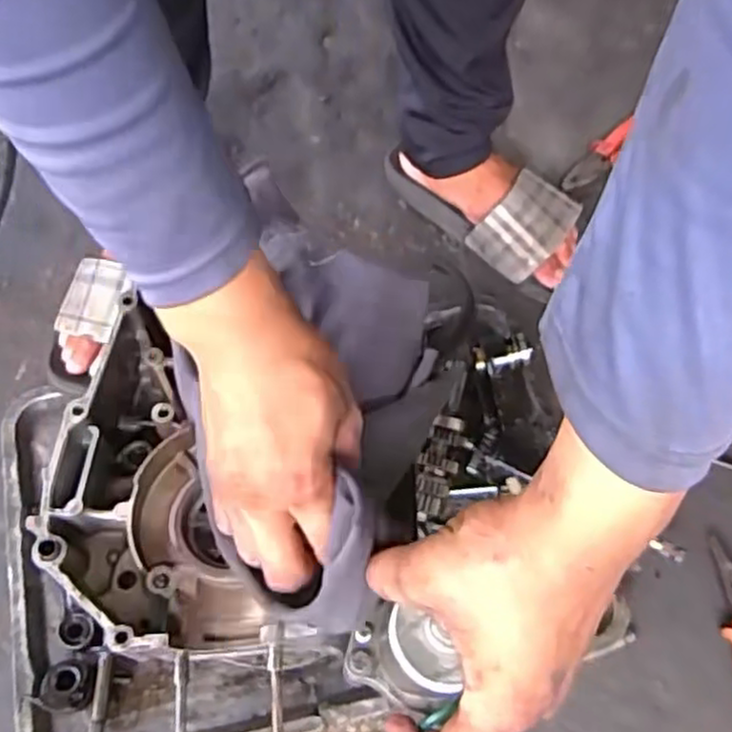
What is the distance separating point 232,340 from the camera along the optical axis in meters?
0.336

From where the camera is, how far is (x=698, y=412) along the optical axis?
0.234m

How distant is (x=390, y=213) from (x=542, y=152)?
201mm

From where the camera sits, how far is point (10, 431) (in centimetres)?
65.4

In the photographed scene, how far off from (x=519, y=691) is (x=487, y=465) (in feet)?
1.203

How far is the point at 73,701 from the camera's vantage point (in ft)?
1.793

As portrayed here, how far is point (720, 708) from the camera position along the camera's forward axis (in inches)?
23.38

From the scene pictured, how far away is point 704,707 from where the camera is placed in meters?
0.596

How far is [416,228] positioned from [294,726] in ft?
1.672

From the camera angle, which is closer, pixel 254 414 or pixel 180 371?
pixel 254 414

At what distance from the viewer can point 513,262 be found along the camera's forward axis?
75.5cm

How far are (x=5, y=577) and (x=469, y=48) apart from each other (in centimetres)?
61.5

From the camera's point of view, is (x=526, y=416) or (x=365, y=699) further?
(x=526, y=416)

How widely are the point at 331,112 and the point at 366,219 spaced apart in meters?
0.164

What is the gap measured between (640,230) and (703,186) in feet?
0.086

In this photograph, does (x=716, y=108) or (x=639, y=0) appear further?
(x=639, y=0)

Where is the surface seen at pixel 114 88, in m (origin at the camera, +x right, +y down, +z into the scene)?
(-0.092, -0.102, 0.269)

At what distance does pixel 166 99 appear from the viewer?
28.8cm

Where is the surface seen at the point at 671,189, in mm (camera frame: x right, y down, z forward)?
(89, -52, 220)

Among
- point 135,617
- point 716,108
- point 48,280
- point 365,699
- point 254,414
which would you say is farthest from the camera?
point 48,280

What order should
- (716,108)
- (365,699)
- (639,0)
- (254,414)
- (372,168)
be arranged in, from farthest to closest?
1. (639,0)
2. (372,168)
3. (365,699)
4. (254,414)
5. (716,108)

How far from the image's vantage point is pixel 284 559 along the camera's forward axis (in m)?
0.344

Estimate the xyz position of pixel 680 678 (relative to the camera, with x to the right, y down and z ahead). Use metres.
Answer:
(0.258, 0.258, 0.608)
